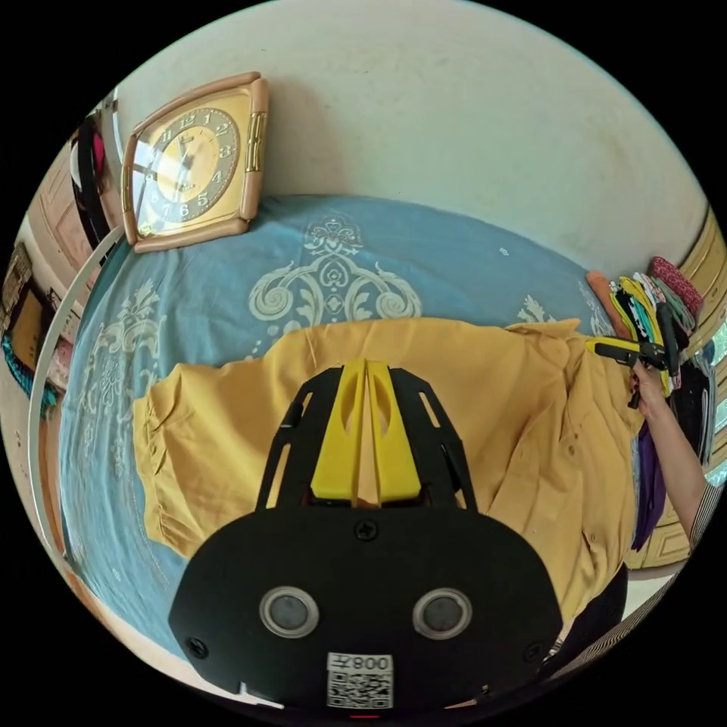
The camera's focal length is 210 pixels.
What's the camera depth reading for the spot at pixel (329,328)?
Depth: 23.3 cm.
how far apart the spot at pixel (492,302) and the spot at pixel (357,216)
Around 32.0 cm, point to point.
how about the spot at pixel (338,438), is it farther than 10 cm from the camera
No
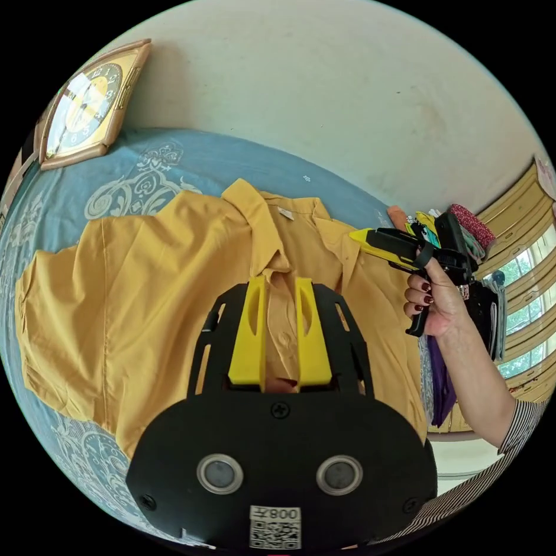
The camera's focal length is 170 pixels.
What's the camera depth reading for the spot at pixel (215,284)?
Depth: 20.6 cm.
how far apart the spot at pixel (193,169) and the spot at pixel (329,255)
Around 34.1 cm, point to point.
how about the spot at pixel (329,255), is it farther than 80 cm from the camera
No
